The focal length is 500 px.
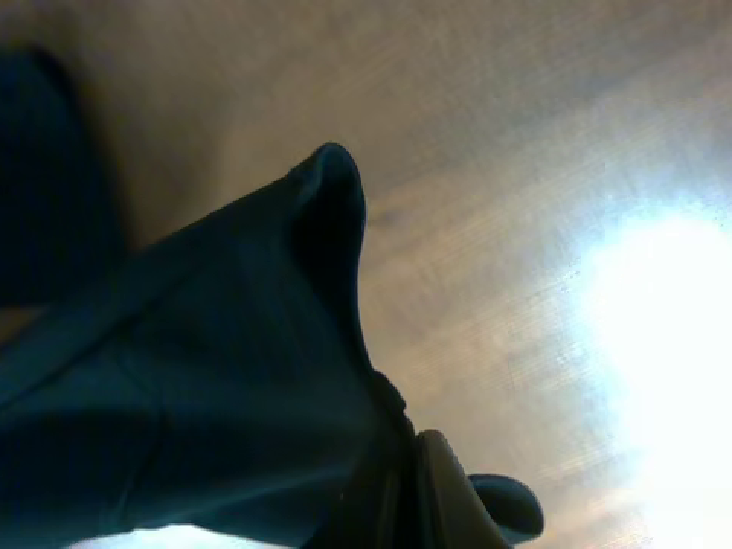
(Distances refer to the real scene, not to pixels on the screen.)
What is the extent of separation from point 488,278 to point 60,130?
22.4 centimetres

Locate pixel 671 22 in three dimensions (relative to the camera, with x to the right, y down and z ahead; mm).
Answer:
(136, -113, 208)

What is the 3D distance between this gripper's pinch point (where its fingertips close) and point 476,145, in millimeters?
176

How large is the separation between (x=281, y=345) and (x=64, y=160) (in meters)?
0.141

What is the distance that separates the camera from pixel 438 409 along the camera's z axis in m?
0.287

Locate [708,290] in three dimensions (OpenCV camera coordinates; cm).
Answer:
(18.2, 0.9, 24.8)

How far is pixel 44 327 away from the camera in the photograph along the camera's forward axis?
27.6 cm

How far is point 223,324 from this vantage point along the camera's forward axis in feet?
0.866

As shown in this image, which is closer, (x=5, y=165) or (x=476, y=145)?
(x=476, y=145)

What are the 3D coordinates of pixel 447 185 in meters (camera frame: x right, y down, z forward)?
(0.041, -0.044, 0.242)

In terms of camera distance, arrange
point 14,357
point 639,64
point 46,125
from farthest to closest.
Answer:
point 14,357
point 46,125
point 639,64

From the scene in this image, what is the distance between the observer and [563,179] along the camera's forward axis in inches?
9.27

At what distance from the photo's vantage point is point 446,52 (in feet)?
0.727

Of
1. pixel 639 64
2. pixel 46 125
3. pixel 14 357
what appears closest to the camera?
pixel 639 64

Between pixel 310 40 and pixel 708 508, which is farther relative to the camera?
pixel 708 508

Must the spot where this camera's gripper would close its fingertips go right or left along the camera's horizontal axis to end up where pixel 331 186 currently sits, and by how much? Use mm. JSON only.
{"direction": "left", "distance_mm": 24}

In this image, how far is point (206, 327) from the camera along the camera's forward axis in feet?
0.869

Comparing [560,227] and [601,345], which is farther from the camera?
[601,345]

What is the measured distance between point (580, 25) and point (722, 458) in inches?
10.37

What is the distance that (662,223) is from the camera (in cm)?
23.8

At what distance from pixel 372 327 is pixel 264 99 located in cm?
12.7

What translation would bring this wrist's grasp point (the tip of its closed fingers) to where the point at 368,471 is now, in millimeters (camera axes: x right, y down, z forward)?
(-7, -5, -21)

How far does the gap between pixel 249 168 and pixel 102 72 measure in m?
0.079

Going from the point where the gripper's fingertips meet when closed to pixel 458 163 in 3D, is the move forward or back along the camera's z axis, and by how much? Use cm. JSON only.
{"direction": "forward", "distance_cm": 14.3}

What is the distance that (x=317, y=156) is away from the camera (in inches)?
9.57

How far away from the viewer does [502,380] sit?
0.276 meters

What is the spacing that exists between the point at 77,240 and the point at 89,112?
66mm
